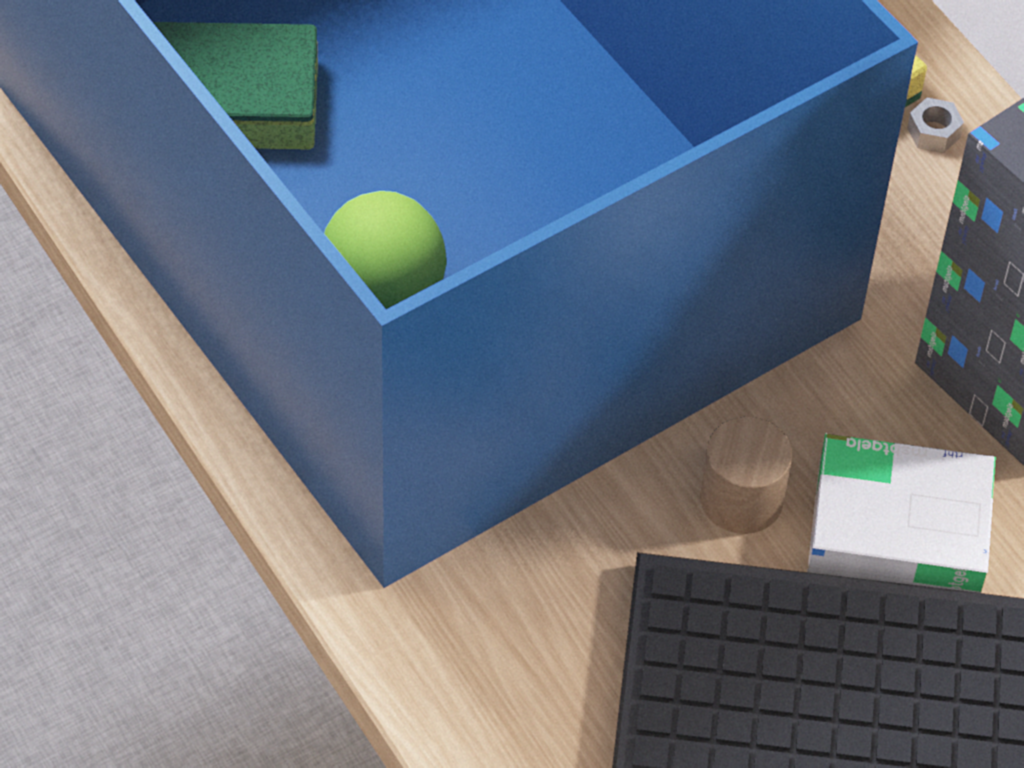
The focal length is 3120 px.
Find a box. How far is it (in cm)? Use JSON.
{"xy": [902, 514], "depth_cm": 154.1}
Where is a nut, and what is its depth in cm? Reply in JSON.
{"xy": [938, 115], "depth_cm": 171.7}
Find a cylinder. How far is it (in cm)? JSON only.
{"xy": [745, 475], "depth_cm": 153.2}
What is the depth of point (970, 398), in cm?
159.9
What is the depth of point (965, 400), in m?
1.604
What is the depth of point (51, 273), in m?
2.433
